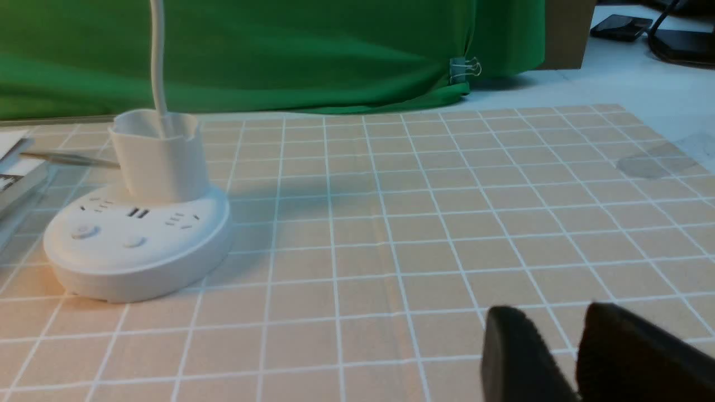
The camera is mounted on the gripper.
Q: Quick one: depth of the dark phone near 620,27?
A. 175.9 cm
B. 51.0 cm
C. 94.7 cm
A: C. 94.7 cm
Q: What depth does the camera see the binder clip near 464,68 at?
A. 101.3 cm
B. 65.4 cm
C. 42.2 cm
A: B. 65.4 cm
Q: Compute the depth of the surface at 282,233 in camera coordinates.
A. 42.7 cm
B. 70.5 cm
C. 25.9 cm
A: A. 42.7 cm
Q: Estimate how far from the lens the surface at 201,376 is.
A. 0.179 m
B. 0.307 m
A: B. 0.307 m
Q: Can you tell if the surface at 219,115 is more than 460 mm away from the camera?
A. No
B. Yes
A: B. Yes
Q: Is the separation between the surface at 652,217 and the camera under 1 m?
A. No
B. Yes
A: B. Yes
